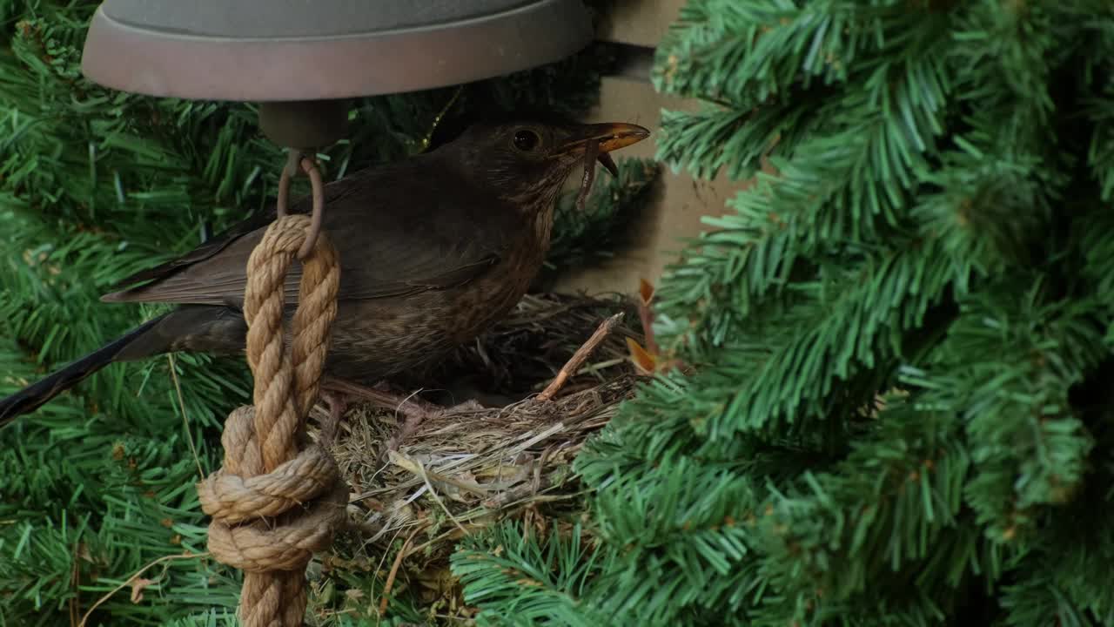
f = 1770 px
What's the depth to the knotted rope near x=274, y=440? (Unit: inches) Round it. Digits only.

17

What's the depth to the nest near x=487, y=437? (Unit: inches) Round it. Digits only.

22

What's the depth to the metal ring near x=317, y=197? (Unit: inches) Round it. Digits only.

17

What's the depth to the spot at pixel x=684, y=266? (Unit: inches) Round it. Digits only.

16

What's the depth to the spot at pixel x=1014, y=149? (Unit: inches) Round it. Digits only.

14

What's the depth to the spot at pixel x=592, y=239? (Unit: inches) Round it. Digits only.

27

